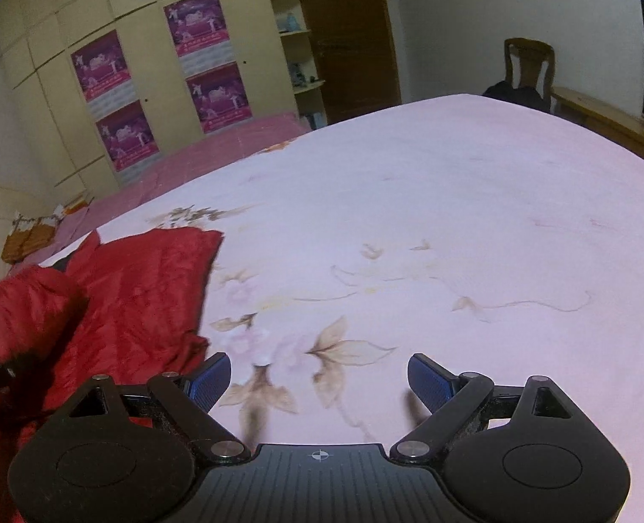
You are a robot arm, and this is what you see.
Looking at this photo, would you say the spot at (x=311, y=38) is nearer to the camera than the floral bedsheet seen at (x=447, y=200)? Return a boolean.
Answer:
False
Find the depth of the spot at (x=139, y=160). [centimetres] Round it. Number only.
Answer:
194
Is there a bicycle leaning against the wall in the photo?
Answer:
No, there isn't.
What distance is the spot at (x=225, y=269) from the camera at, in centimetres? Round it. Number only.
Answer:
30
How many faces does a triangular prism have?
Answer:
Five faces
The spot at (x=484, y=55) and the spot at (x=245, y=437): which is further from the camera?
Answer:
spot at (x=484, y=55)
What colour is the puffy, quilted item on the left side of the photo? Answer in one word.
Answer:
Red
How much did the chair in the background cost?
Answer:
Can't tell from the photo.
